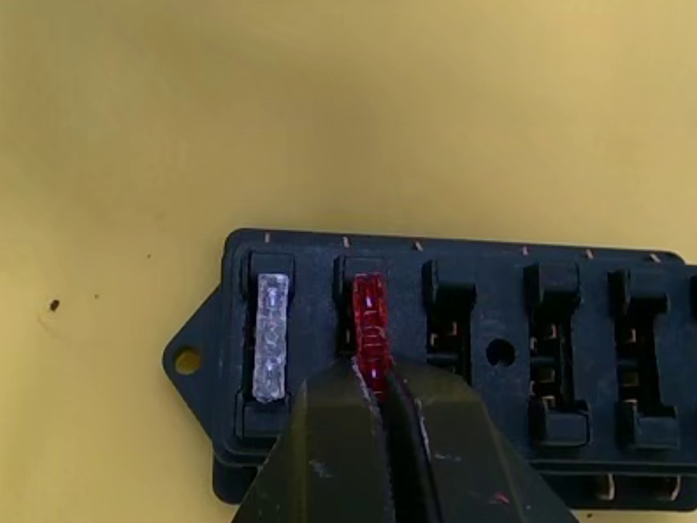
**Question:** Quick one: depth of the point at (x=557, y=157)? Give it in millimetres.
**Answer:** 154mm

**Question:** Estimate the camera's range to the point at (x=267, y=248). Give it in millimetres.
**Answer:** 121mm

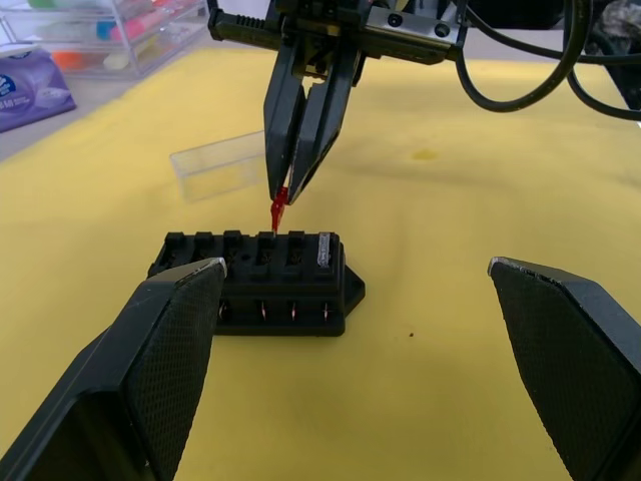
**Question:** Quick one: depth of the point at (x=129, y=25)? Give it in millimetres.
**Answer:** 497mm

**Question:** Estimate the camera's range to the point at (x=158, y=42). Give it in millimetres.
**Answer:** 563mm

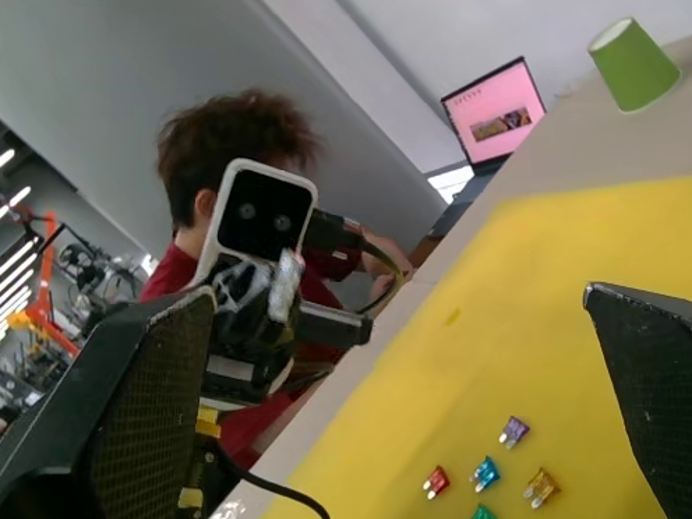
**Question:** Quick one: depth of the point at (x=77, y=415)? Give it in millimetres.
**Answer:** 60mm

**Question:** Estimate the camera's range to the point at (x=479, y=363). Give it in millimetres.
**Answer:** 440mm

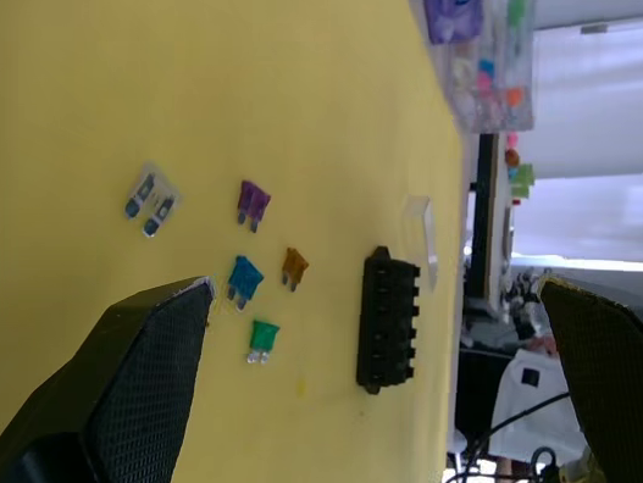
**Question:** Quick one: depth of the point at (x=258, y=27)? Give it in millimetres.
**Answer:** 207mm

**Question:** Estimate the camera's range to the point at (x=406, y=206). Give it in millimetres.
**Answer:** 446mm

